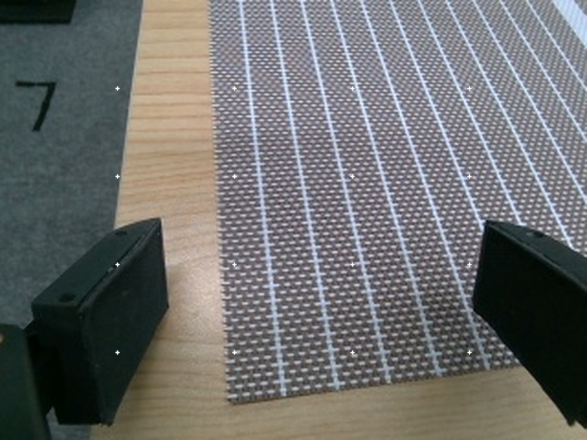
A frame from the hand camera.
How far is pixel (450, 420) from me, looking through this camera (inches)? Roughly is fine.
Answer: Approx. 4 in.
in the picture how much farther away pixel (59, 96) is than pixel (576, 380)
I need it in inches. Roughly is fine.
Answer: Approx. 35 in.
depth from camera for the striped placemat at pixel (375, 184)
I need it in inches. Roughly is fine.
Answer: Approx. 5 in.
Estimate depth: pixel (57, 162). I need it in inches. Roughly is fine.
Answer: Approx. 34 in.
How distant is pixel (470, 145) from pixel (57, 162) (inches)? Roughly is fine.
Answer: Approx. 37 in.
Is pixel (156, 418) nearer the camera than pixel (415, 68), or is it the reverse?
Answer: Pixel (156, 418).
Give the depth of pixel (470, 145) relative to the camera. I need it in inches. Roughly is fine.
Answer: Approx. 5 in.
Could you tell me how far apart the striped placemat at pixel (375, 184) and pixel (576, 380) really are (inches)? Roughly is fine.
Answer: Approx. 3 in.
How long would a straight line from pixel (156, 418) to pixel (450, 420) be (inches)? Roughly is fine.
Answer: Approx. 3 in.
